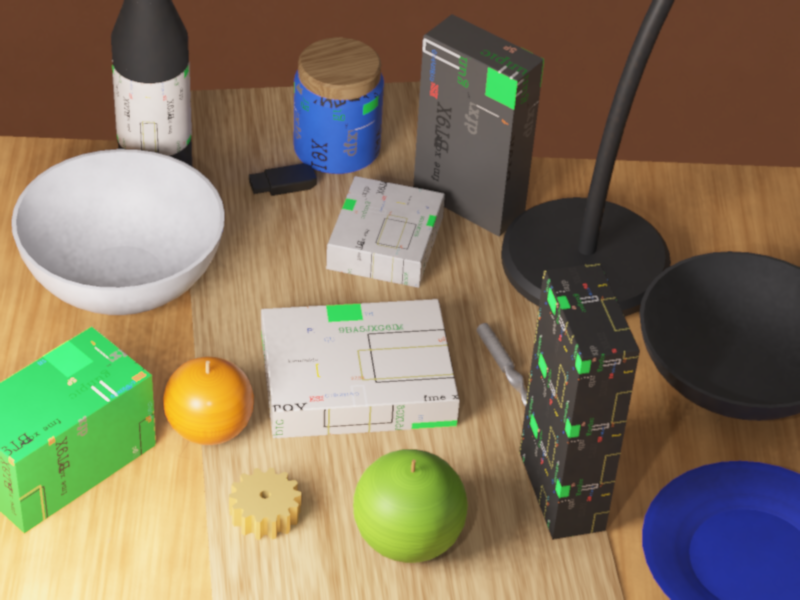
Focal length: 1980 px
In camera coordinates, the box at (385, 231) has a depth of 1.56m.
Looking through the camera, the surface at (373, 579) is about 1.35m away.
The real-world distance between the bowl at (728, 333) and the plug at (283, 179) is approximately 0.38m.
Between the bowl at (728, 333) and the surface at (343, 33), the nearer to the camera turns out to be the bowl at (728, 333).
Between the surface at (319, 212) and the surface at (208, 33), the object deeper in the scene is the surface at (208, 33).
The actual distance between the surface at (343, 33) and the box at (385, 231) is close to 1.60m.
The surface at (485, 128) lies at roughly 1.54m from the camera.
The z-distance from the camera to the plug at (283, 179) is 1.62m.
